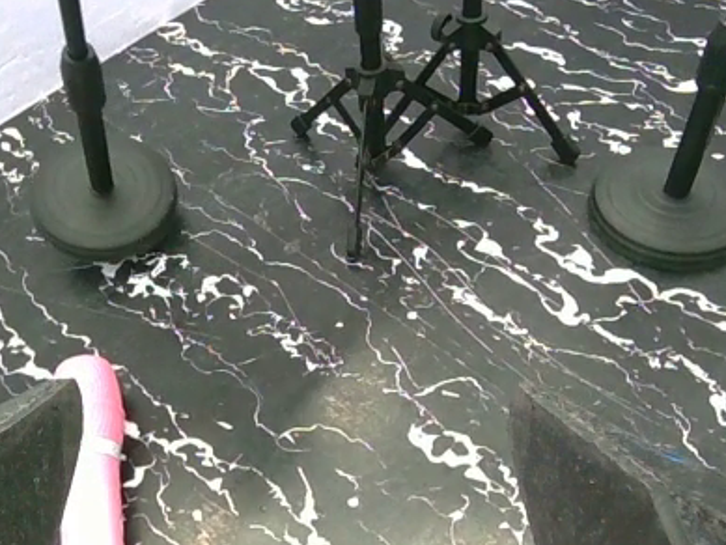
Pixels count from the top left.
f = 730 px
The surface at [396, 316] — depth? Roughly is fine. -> Roughly 19 inches
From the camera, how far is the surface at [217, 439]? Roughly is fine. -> Roughly 17 inches
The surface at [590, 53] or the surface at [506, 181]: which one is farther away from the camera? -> The surface at [590, 53]
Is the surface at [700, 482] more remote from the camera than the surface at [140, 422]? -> No
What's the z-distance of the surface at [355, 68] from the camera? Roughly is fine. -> Roughly 20 inches
